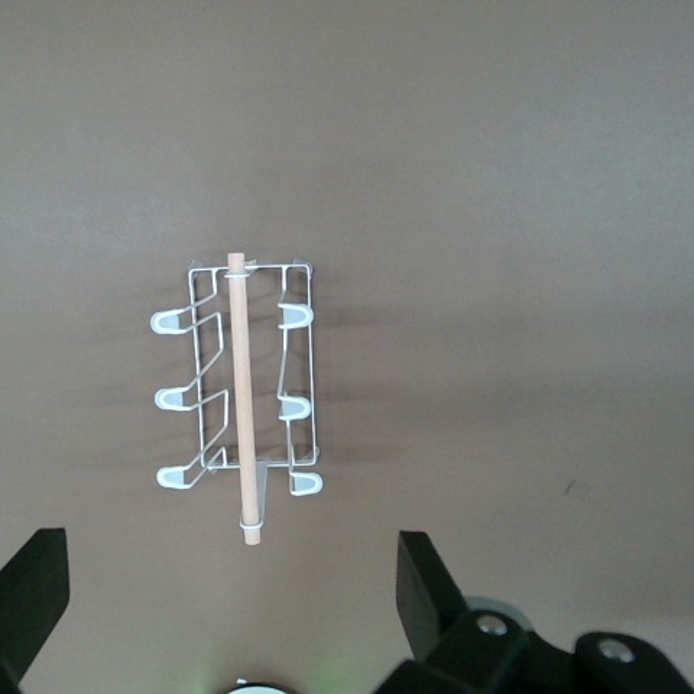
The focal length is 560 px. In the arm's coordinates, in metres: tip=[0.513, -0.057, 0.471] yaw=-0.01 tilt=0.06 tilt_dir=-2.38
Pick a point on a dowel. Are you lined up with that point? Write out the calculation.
Dowel: at (236, 259)
Where the gripper would land: (275, 355)
Error right in the image ~ -0.024 m
Error up in the image ~ 0.100 m
Image right, in the arm's axes = (cos(yaw), sin(yaw)) = (cos(-0.01), sin(-0.01)) = (1.000, -0.010)
Image up, in the arm's axes = (-sin(yaw), cos(yaw)) = (0.010, 1.000)
Move = error right * image right + error up * image up = -0.024 * (1.000, -0.010) + 0.100 * (0.010, 1.000) = (-0.023, 0.100) m
Goal = tip + move = (0.513, -0.057) + (-0.023, 0.100) = (0.490, 0.043) m
Length of the move = sqrt((-0.023)**2 + 0.100**2) = 0.103 m
Lined up (within 0.02 m)? 0.103 >= 0.02, so no
